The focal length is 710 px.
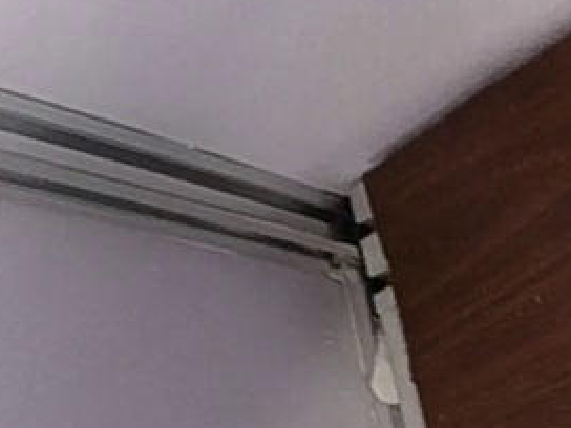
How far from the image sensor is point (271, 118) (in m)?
0.304

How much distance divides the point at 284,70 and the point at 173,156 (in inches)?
2.51

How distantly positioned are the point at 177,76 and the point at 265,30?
0.040 meters

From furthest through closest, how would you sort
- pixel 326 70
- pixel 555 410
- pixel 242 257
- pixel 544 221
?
pixel 242 257
pixel 326 70
pixel 544 221
pixel 555 410

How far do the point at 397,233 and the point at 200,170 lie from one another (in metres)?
0.092

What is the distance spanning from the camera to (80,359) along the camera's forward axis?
0.844 ft

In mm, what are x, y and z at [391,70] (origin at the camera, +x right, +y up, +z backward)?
(43, 60, -285)

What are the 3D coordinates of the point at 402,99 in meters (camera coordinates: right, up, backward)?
(0.050, 0.050, -0.302)

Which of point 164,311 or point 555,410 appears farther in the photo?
point 164,311

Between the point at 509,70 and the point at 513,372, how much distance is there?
0.410 feet

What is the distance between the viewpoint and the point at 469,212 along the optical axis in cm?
28.2

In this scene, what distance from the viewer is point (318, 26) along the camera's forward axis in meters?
0.260

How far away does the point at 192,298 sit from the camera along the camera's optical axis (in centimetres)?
30.8

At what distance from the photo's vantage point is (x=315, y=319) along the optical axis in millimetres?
356

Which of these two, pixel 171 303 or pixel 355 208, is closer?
pixel 171 303

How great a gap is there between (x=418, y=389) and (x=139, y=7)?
0.184 meters

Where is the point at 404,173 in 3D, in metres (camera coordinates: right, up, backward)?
(0.053, 0.019, -0.314)

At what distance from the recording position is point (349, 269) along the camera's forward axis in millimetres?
378

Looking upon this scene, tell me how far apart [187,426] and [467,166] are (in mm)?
157

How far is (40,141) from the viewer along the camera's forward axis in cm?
26.4

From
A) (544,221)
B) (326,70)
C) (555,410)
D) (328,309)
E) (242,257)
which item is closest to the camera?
(555,410)

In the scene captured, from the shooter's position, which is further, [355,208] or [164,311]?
[355,208]

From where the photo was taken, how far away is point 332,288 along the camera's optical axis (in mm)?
375
